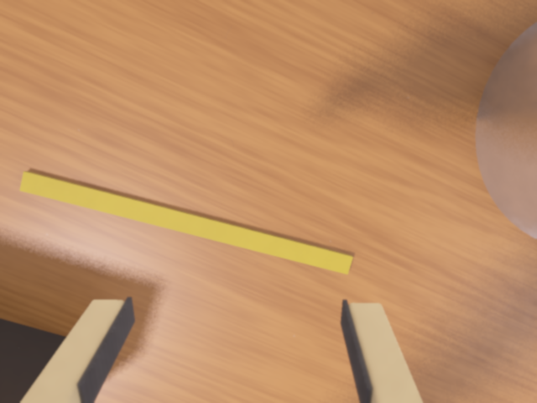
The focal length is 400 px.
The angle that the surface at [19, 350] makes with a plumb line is 0°.
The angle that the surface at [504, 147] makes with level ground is 90°.
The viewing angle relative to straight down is 8°.
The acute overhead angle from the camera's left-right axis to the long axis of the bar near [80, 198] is 15°.
